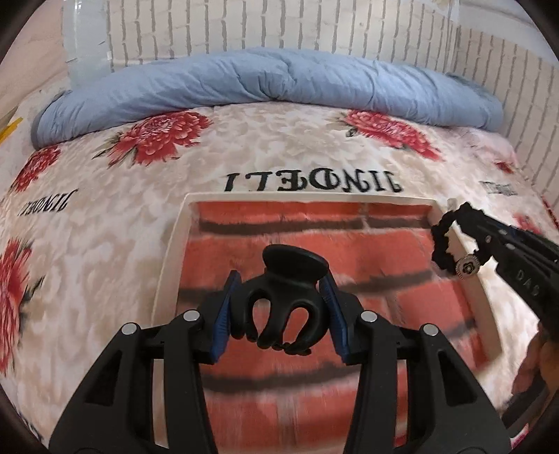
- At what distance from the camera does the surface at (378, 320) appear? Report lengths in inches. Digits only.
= 2.8
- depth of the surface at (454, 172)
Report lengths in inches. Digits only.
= 14.5
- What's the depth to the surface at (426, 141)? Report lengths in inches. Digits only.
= 18.3
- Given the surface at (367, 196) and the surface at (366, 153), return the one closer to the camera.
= surface at (367, 196)
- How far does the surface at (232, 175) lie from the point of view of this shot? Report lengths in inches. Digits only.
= 11.8
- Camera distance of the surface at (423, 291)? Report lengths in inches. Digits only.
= 7.5
